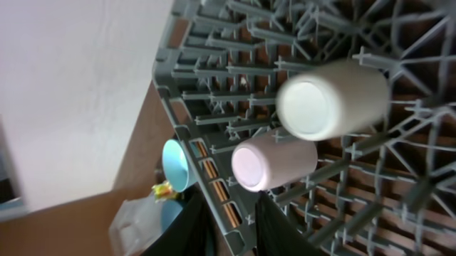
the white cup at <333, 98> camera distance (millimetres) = 174
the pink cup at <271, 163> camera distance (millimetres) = 236
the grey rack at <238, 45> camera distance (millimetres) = 332
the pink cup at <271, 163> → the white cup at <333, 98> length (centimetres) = 9.2
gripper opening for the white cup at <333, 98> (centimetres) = 5.7
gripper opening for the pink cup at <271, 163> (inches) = 2.3
